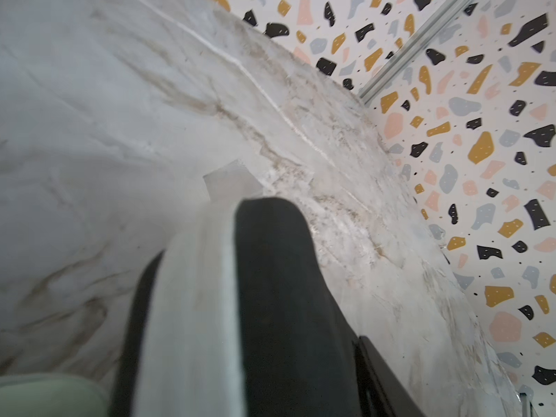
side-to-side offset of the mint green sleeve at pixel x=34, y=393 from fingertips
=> 8.0 cm to the left
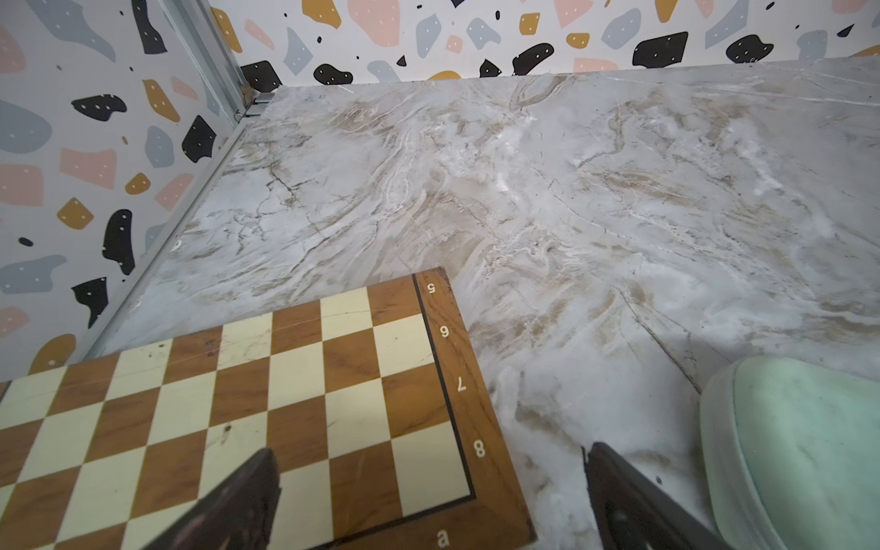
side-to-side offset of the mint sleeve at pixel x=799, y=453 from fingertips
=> 12.8 cm to the right
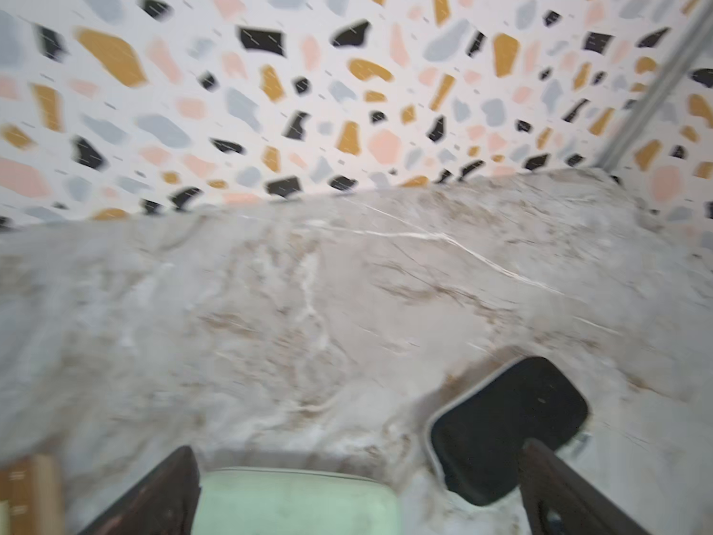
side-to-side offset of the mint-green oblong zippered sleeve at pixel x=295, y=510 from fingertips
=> 5.2 cm to the left
